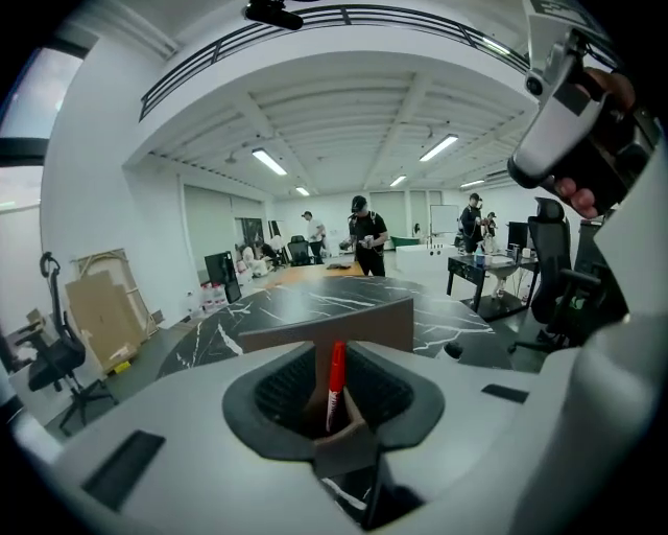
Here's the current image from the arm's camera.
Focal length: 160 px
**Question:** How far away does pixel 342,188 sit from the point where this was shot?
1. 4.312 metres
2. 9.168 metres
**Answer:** 1. 4.312 metres

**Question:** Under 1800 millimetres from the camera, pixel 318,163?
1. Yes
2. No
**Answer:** 2. No

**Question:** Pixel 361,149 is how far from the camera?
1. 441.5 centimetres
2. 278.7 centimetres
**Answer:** 2. 278.7 centimetres

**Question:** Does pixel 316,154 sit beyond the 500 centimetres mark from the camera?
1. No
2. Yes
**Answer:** 1. No

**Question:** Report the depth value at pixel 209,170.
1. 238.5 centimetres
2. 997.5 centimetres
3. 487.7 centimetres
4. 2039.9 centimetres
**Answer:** 1. 238.5 centimetres

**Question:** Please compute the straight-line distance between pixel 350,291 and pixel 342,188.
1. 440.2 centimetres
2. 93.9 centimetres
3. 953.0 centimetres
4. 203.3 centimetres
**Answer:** 1. 440.2 centimetres

